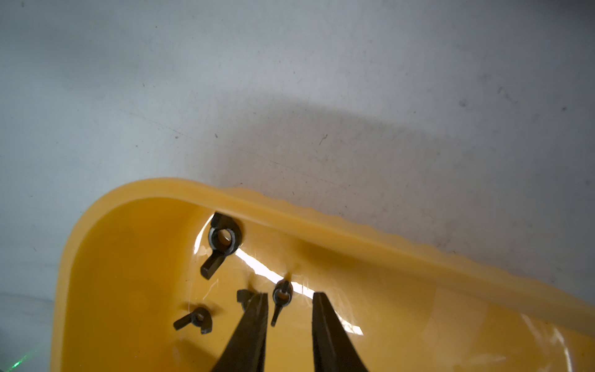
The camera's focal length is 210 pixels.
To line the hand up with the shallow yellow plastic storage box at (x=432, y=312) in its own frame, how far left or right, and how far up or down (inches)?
right: 3.0 inches / down: 0.9 inches
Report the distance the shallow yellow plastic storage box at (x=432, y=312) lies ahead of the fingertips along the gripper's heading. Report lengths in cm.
1.2 centimetres
